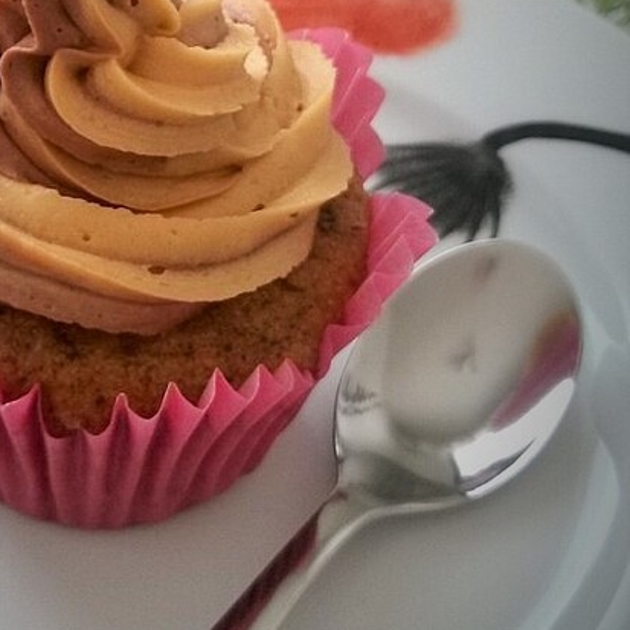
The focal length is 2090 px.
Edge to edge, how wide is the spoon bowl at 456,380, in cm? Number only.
2.6
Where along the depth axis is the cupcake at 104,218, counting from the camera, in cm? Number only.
24.7
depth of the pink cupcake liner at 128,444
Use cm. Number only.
24.8
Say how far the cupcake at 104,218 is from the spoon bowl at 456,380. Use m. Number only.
0.054
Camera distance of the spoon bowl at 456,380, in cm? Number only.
26.8
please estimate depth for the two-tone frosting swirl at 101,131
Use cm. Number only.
24.7
